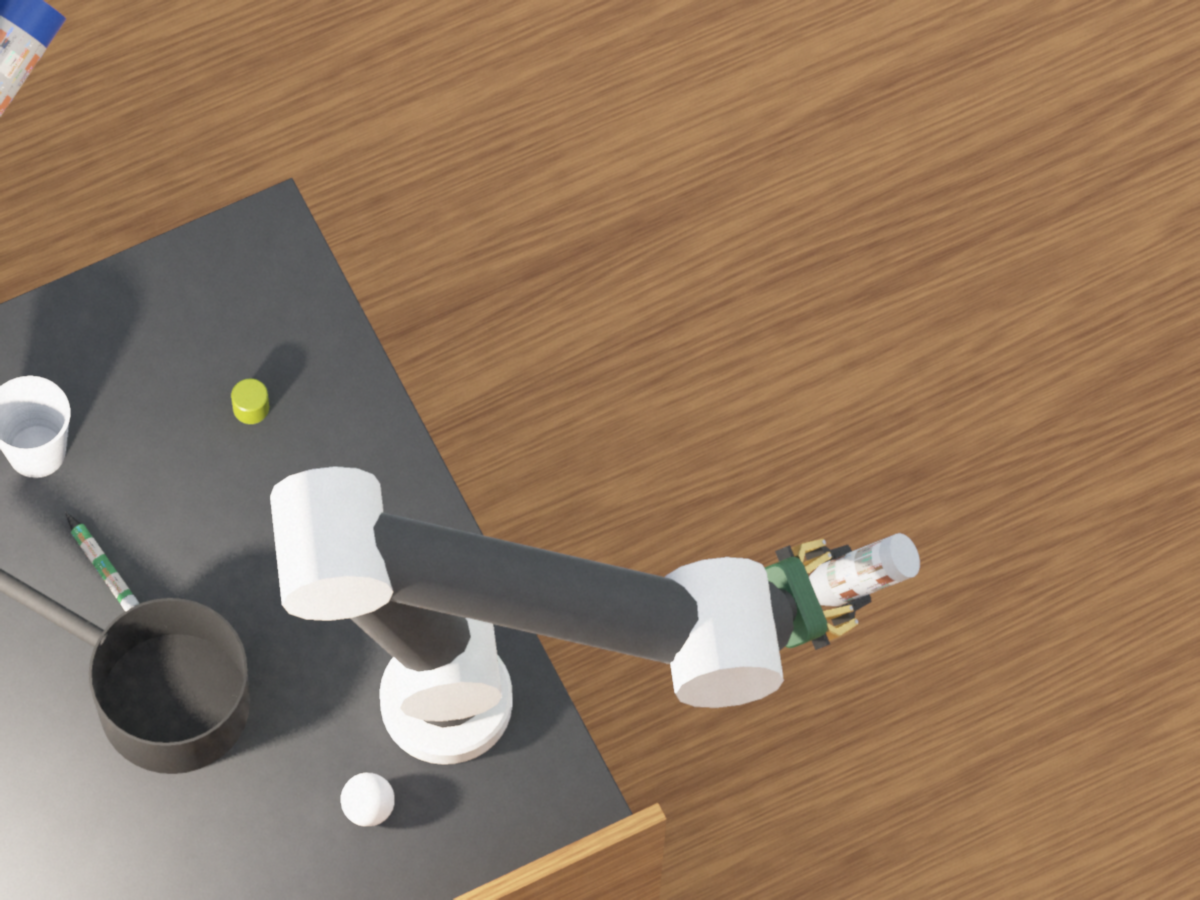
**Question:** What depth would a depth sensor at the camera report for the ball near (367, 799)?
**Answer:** 15.4 feet

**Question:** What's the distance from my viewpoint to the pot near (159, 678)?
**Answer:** 15.8 feet

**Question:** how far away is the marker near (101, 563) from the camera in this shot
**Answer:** 15.9 feet

